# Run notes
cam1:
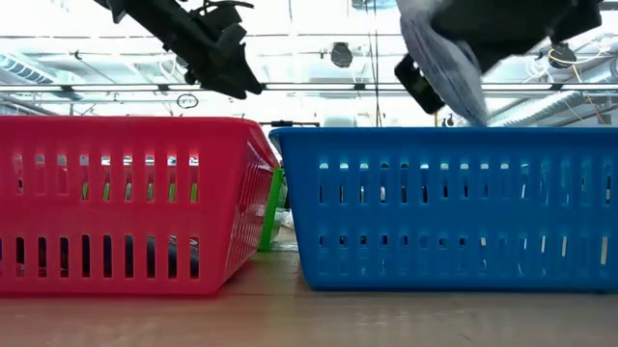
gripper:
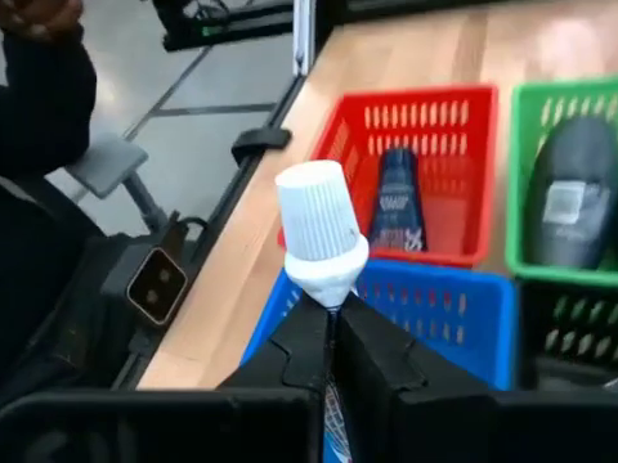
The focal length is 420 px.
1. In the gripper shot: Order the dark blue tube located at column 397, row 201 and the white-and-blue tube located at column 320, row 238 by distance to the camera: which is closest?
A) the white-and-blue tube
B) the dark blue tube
A)
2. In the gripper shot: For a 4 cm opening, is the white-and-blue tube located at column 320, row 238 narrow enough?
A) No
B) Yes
B)
